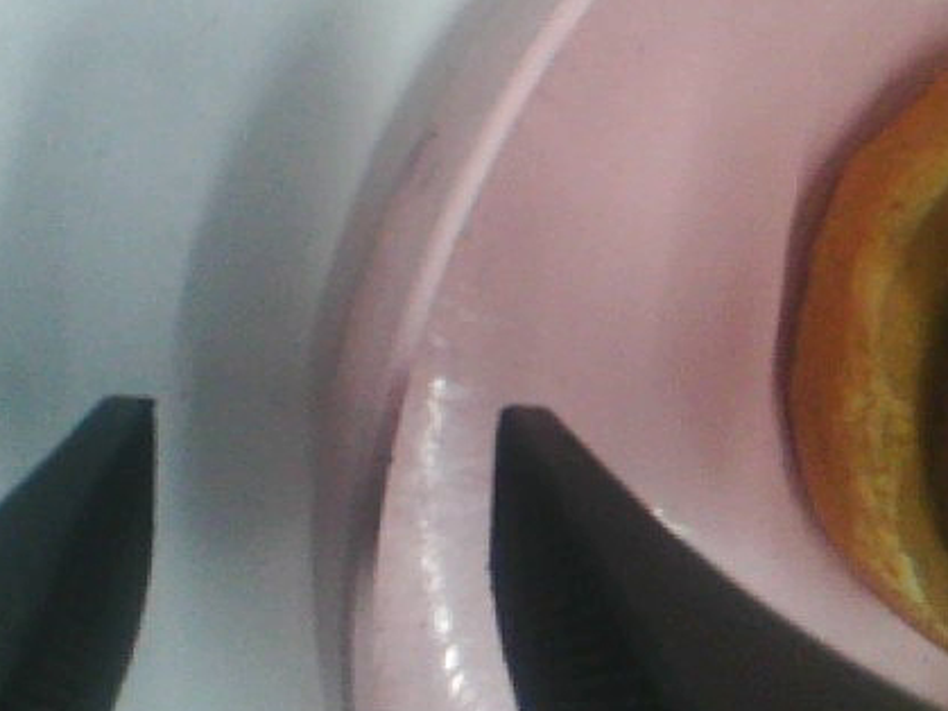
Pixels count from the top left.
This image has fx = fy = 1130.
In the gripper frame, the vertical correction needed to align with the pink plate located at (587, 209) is 0.014 m up.
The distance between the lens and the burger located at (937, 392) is 0.159 m.
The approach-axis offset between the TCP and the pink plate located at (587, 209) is 0.043 m.
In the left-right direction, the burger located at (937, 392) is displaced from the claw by 0.084 m right.
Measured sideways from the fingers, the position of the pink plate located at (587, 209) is 0.035 m right.
